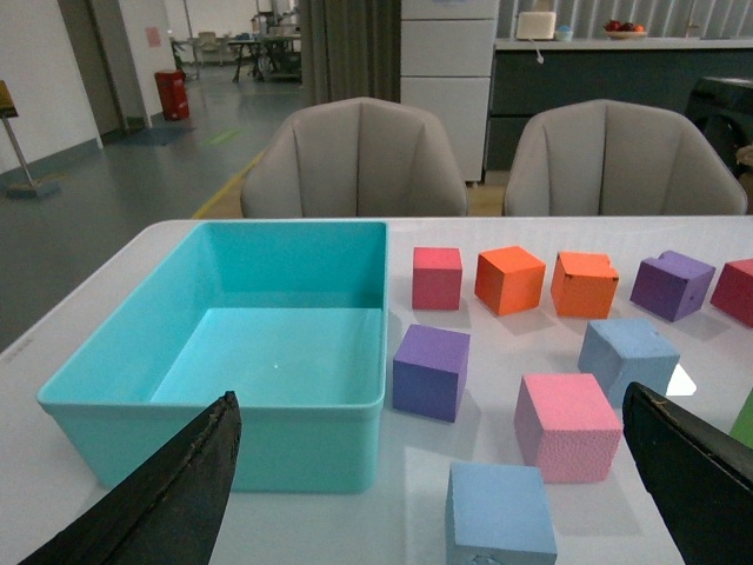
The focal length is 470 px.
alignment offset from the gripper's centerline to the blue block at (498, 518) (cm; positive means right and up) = 6, -19
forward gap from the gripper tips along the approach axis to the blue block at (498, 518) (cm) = 10
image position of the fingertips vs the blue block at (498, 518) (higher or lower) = higher
